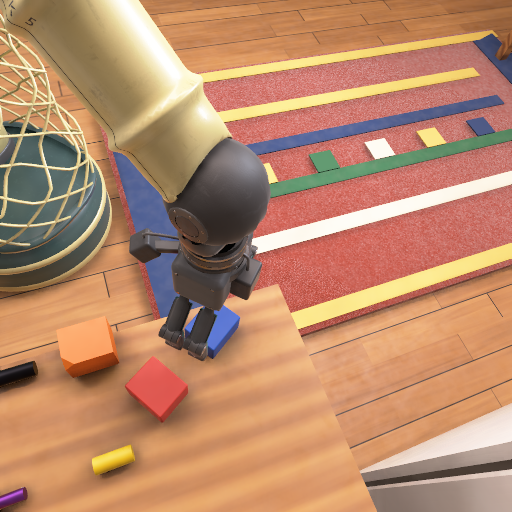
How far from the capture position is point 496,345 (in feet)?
5.028

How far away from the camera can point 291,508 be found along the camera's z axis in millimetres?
524

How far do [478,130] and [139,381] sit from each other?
6.640ft

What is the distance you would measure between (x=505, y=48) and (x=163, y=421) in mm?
2575

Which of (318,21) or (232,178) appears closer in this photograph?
(232,178)

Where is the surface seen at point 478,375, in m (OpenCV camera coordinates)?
(0.747, 0.401, 1.470)

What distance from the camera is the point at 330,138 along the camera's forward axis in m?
1.894

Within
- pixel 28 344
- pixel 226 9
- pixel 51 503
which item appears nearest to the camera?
pixel 51 503

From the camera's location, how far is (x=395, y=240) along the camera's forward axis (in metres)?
1.672

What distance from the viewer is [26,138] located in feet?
4.844

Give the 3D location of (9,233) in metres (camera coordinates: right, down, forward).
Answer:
(-0.728, -0.066, 1.293)

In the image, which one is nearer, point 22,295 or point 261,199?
point 261,199

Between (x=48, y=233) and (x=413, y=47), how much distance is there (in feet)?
6.685

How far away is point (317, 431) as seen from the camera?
1.875ft

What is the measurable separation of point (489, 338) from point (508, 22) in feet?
6.852

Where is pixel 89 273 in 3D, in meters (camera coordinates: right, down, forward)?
(-0.569, 0.060, 1.496)

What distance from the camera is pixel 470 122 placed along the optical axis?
6.694 feet

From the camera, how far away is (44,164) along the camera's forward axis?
118.5 cm

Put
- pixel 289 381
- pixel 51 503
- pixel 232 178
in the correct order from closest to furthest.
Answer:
pixel 232 178, pixel 51 503, pixel 289 381

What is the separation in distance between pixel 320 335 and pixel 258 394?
92.1 cm

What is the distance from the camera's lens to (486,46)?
7.801 feet

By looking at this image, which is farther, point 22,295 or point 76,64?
point 22,295

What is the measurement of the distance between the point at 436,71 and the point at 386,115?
0.478 meters
